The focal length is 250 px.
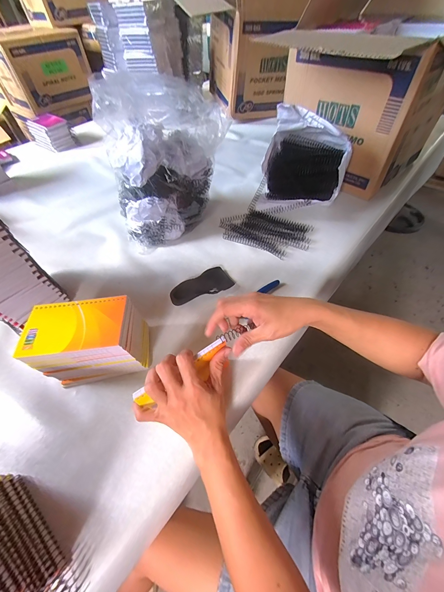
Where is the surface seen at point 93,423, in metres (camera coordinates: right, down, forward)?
(-0.180, 0.179, 0.350)

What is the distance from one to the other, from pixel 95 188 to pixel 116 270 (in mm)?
366

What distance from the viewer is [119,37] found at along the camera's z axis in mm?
828

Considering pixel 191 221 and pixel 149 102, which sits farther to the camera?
pixel 149 102

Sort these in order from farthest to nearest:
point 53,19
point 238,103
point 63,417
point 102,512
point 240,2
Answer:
1. point 53,19
2. point 238,103
3. point 240,2
4. point 63,417
5. point 102,512

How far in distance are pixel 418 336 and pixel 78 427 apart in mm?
473

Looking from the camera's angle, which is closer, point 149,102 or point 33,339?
point 33,339

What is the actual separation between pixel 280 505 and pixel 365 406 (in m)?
0.249

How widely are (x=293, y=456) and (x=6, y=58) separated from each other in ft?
6.164

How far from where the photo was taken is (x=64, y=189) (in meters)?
0.754

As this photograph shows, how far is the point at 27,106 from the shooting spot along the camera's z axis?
4.228 ft

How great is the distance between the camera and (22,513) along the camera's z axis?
0.909 feet

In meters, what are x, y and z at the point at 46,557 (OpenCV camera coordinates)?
(-0.180, 0.268, 0.255)

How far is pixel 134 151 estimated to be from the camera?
1.456 feet

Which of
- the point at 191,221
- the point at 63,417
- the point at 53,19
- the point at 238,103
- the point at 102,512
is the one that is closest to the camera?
the point at 102,512

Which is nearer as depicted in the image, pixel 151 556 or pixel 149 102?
pixel 151 556

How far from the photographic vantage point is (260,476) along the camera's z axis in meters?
0.951

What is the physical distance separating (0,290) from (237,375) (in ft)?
1.258

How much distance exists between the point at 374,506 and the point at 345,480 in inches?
3.98

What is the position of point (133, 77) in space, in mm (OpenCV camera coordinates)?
(-321, -794, 903)

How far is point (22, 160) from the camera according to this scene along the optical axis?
2.831 feet

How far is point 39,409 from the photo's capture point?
0.363 meters

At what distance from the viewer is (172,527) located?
1.268 ft
